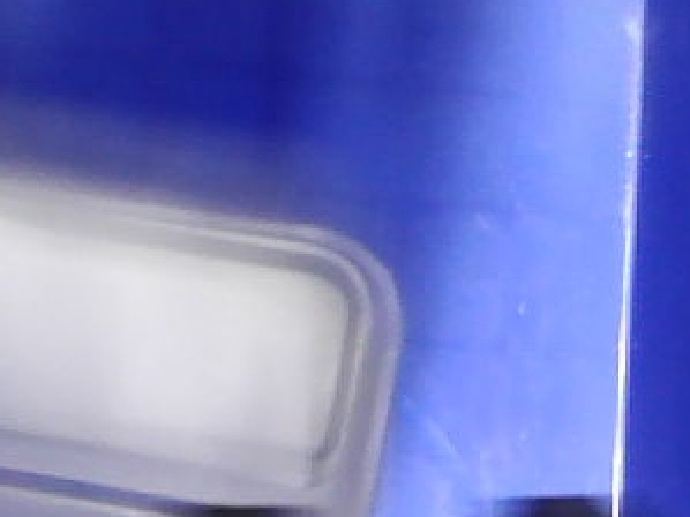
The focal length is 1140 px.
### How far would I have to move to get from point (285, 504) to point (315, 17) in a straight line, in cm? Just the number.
9.7

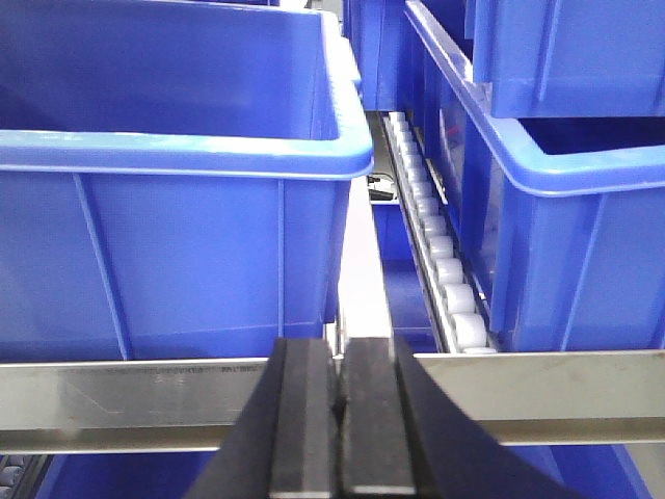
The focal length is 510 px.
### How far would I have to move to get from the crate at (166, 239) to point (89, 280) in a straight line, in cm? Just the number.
5.8

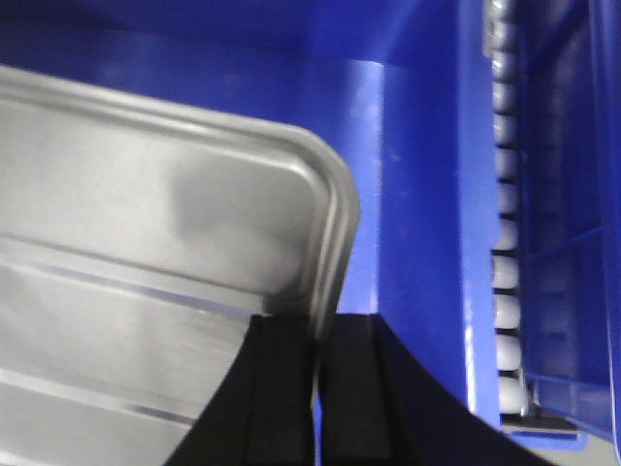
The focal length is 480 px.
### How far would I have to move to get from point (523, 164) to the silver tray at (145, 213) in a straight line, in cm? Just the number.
38.7

